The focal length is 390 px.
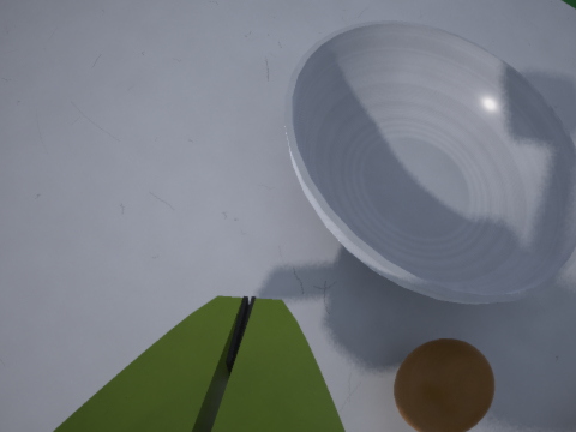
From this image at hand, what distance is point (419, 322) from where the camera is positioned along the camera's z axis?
17.3 cm

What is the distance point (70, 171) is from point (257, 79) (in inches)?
4.88

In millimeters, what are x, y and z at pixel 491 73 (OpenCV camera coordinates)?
(121, -87, 199)

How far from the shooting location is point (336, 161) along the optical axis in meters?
0.20

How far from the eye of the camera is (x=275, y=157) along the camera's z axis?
20.6cm

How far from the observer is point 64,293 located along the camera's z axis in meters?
0.16

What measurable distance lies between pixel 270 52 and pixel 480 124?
145 millimetres

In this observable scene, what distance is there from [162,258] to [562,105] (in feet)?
1.09

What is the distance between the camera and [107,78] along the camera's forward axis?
220 mm

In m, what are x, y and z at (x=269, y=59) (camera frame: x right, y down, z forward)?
(-0.014, -0.103, 0.240)

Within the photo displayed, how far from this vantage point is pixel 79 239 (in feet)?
0.57

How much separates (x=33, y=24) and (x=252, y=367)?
0.32 m

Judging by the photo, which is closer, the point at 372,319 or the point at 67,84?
the point at 372,319

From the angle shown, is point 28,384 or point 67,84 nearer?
point 28,384

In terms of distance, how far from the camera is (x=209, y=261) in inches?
6.96

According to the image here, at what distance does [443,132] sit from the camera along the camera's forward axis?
8.70 inches

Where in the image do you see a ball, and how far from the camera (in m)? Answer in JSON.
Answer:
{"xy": [444, 387], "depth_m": 0.122}
